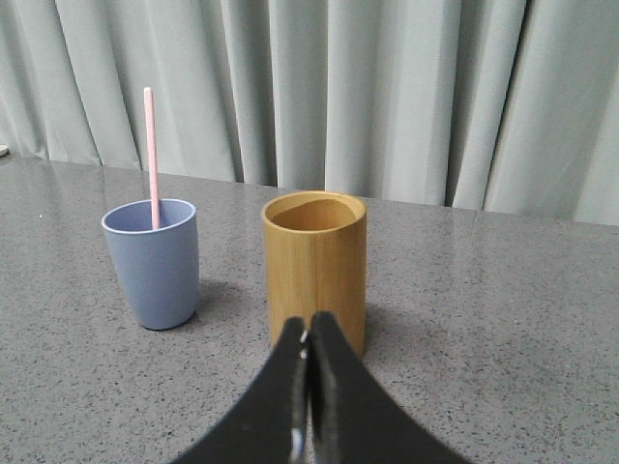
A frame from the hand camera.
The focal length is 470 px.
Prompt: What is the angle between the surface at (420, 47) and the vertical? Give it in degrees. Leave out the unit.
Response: 1

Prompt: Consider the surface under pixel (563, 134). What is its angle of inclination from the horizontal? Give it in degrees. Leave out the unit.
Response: 88

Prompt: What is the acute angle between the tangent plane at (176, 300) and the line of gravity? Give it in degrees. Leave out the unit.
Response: 9

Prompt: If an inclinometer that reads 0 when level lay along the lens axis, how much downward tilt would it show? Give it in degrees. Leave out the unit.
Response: 25

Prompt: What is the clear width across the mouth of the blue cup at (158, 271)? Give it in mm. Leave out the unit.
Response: 72

